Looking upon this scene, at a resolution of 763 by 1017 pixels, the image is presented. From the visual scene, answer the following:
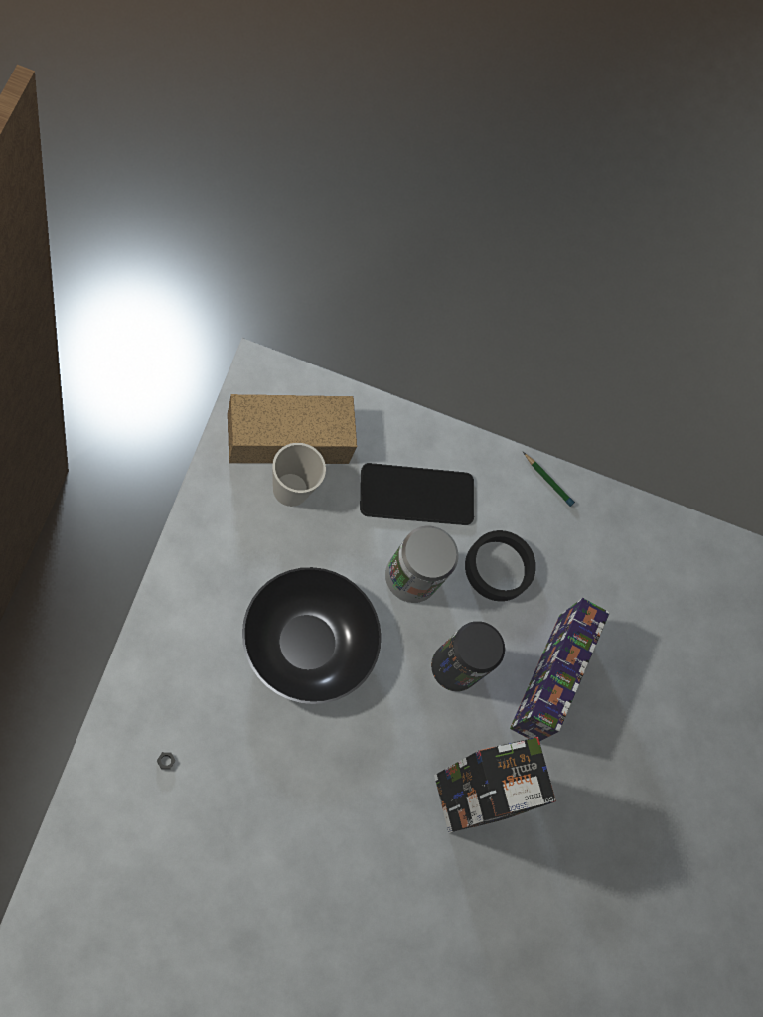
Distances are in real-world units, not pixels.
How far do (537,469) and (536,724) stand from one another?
1.253 ft

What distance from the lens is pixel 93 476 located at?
8.133ft

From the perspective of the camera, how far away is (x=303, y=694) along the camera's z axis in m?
1.553

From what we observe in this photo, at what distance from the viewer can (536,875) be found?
1.561 meters

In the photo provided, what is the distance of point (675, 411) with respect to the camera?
9.221 feet

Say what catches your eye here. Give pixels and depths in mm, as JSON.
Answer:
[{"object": "cup", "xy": [297, 473], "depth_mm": 1669}]

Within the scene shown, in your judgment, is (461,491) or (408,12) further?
(408,12)

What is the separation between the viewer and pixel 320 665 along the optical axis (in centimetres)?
159.1

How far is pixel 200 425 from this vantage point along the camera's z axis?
2562mm

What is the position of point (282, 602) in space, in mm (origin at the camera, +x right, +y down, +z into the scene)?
(-128, 122, 1601)

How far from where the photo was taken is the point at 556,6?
314.6 centimetres

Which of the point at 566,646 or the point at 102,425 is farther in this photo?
the point at 102,425

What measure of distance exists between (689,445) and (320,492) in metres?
1.364

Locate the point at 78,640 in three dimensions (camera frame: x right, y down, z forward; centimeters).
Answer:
(-58.0, 25.2, 236.3)

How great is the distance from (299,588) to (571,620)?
355mm

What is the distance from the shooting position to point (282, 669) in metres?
1.577

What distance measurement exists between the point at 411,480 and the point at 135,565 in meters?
0.916

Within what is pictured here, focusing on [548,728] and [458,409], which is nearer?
[548,728]
